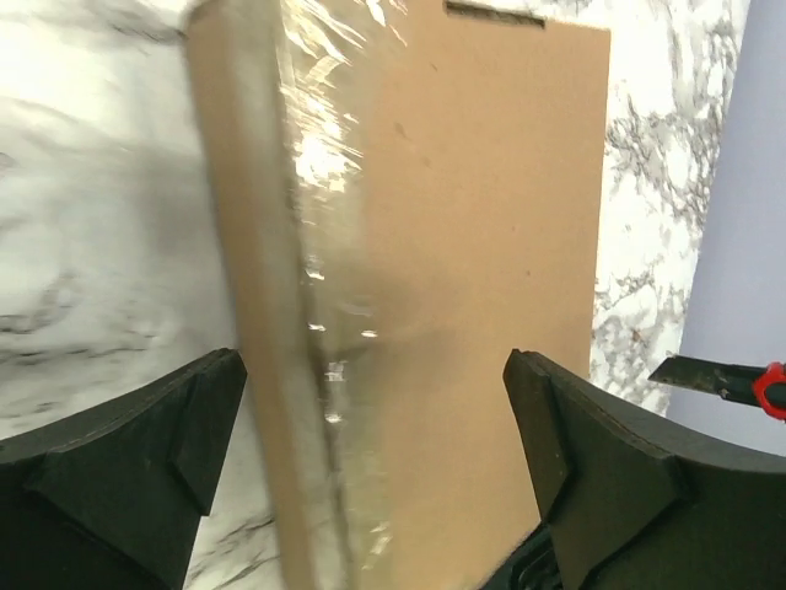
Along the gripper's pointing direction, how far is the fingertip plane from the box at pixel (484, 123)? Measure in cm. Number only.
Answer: 8.1
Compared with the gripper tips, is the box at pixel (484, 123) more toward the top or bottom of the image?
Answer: top
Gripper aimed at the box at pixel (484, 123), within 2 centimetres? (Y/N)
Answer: N
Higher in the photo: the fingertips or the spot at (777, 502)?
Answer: the fingertips
